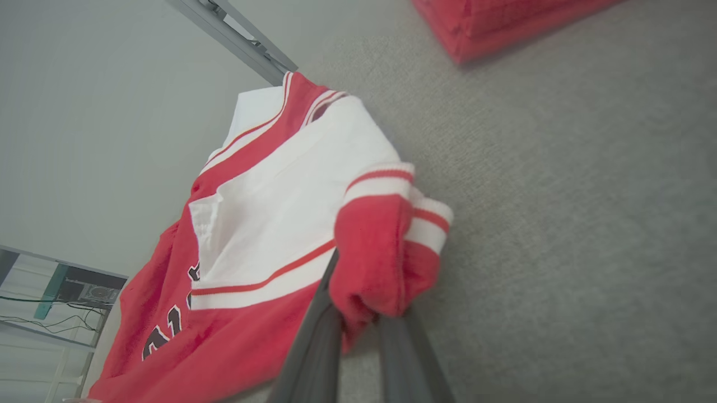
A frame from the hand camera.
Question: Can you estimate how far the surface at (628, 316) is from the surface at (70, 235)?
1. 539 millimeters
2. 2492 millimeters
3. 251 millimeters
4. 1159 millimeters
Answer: 4.

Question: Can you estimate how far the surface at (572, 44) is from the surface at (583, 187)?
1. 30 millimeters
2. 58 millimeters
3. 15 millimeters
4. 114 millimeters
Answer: 2.

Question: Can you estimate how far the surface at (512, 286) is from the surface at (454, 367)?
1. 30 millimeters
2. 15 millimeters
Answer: 1.

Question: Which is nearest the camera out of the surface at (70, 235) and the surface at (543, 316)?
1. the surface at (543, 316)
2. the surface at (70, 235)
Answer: 1.

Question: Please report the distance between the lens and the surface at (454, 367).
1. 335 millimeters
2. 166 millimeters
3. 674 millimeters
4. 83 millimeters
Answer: 4.

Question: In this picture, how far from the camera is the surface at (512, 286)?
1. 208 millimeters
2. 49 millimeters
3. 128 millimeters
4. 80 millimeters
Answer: 4.

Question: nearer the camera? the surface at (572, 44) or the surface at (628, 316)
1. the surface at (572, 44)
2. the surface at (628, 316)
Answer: 2.

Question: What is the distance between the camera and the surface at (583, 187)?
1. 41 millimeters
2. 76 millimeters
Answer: 2.

